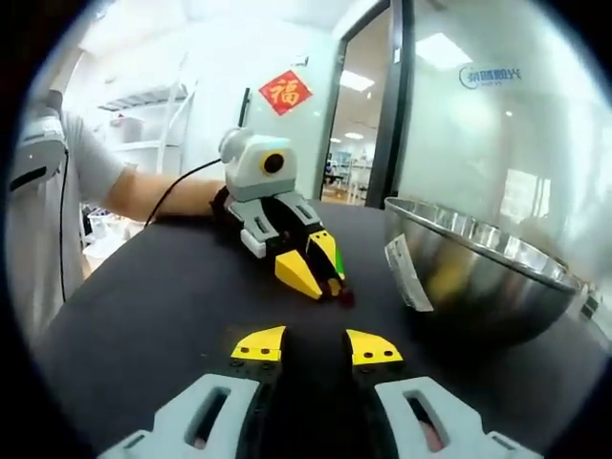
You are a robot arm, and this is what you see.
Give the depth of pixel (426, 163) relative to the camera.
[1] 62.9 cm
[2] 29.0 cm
1

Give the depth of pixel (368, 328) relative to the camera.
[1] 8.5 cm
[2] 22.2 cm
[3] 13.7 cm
3

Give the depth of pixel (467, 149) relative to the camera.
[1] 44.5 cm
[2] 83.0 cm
1

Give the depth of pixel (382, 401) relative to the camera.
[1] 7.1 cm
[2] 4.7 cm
2

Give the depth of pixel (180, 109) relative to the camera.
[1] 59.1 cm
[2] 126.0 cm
2

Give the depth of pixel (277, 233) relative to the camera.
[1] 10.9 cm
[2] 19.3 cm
2

